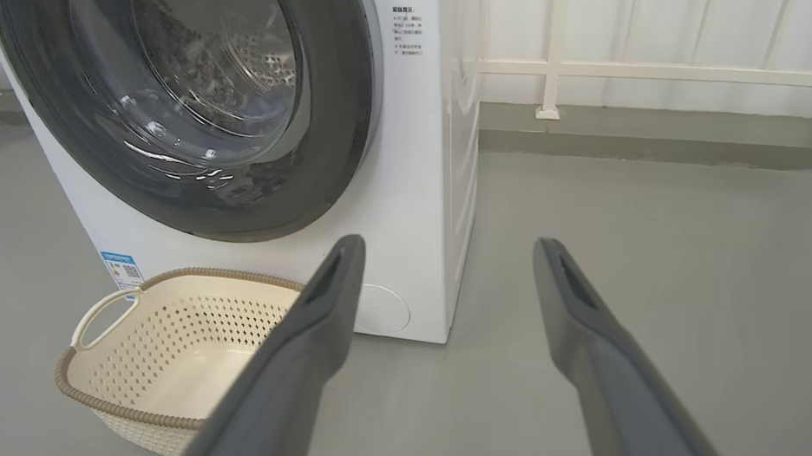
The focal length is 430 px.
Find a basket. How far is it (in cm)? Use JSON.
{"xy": [152, 373], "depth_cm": 59.8}
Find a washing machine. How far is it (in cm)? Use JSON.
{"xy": [229, 9], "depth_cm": 46.0}
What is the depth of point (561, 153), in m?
1.214
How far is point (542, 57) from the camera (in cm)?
121.7
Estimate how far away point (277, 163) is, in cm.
48.2
